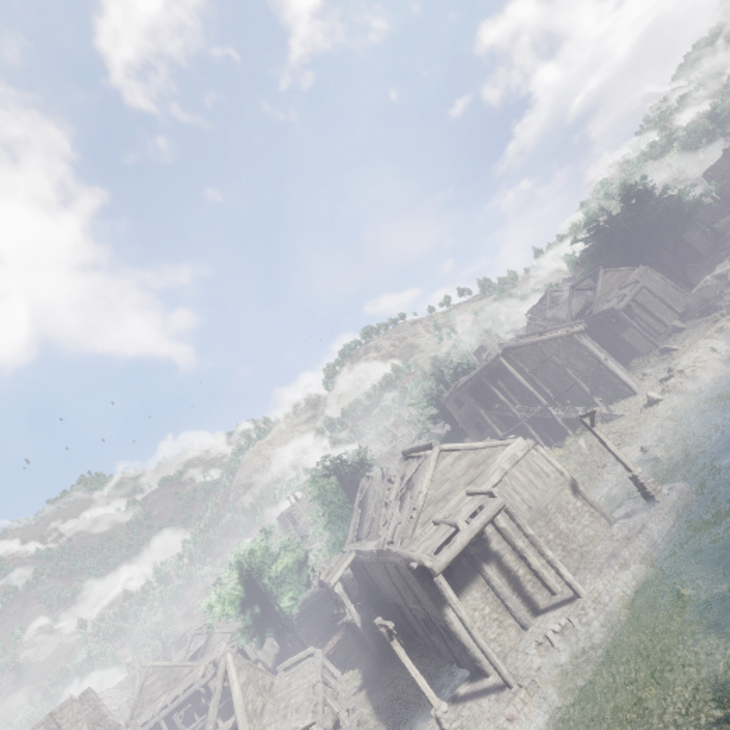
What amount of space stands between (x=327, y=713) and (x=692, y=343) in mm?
36705

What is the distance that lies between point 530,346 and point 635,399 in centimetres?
857

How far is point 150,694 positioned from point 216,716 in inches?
1164

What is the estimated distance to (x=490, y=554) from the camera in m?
21.4

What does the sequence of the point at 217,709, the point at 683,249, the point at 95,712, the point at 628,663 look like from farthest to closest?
the point at 683,249, the point at 95,712, the point at 217,709, the point at 628,663

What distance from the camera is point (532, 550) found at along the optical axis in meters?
21.9

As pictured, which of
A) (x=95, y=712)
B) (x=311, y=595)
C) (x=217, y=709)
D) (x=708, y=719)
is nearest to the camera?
(x=708, y=719)

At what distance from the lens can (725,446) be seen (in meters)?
23.1

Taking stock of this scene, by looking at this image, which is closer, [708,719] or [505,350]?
[708,719]

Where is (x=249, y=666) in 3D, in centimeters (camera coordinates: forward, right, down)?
(2360, -602, 1564)

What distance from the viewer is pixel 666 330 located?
41.6 m

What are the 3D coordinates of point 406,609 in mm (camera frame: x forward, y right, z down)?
(25028, 2233, 13347)

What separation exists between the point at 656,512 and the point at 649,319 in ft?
95.7

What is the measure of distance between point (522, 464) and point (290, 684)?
1666cm

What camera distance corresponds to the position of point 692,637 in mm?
15108

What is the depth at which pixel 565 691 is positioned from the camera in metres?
17.0

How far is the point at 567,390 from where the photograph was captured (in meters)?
37.4

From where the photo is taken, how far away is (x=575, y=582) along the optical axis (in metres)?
19.3

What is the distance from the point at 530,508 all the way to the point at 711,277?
2948 cm

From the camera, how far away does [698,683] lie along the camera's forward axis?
1358 centimetres

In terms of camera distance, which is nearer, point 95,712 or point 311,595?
point 95,712

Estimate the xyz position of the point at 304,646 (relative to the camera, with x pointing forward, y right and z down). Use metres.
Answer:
(37.06, -4.99, 22.91)

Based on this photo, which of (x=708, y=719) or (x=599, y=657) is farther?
(x=599, y=657)
